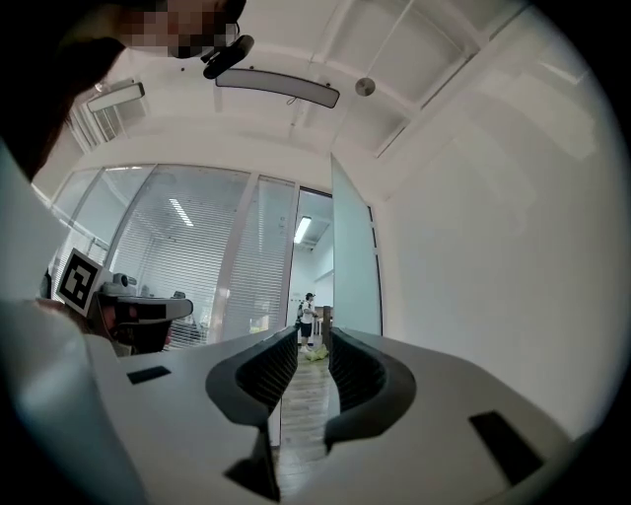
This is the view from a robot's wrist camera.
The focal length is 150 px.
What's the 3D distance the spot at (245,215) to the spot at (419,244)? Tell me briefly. About 65.0 in.
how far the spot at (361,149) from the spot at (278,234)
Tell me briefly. About 90.6 in apart.
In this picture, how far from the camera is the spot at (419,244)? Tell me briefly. Approximately 51.1 in.
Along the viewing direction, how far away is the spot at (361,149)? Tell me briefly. Estimated at 90.2 in.
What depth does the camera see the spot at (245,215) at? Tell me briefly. Roughly 46.9 in.
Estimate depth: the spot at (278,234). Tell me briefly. It's roughly 48.8 in from the lens.
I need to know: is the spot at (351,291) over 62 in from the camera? No.
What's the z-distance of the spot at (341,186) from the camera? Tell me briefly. It's roughly 42.6 in from the lens.
